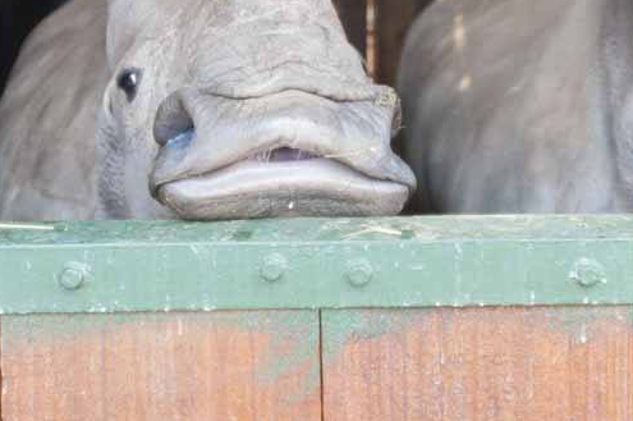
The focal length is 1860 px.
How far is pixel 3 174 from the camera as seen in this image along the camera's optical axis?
4.77 meters

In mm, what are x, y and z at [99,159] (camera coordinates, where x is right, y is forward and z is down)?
(-427, 3728, -101)

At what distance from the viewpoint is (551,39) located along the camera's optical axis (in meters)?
4.67

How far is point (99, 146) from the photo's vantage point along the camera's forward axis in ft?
12.2

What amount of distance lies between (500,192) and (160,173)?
174 centimetres

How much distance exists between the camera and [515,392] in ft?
6.90

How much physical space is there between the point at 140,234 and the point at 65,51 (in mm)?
3126

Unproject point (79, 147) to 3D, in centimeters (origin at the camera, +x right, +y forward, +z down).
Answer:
(-54, 435, -14)

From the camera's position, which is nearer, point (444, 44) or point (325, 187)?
point (325, 187)

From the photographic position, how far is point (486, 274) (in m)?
2.08

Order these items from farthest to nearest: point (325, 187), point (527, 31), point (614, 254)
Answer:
point (527, 31)
point (325, 187)
point (614, 254)

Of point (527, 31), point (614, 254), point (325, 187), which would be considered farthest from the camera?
point (527, 31)

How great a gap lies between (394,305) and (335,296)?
0.22 ft

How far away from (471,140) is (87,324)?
2738 millimetres

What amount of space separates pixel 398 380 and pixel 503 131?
2.46m

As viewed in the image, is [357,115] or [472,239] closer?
[472,239]

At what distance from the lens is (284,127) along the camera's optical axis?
8.56 ft

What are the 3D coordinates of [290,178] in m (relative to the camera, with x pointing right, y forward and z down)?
(-0.04, 2.59, -0.04)

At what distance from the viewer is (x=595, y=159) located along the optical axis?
4.08 metres

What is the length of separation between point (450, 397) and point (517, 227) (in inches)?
8.3

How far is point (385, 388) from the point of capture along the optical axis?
6.90 ft

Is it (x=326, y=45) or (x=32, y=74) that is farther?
(x=32, y=74)

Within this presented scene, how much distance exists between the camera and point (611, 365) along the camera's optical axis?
2082mm
